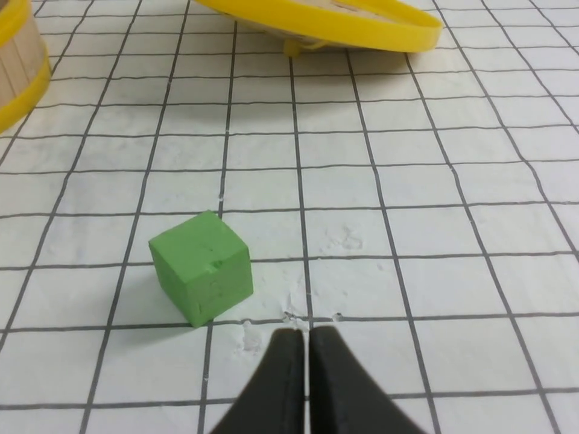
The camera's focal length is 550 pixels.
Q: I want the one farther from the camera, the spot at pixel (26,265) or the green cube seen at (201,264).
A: spot at pixel (26,265)
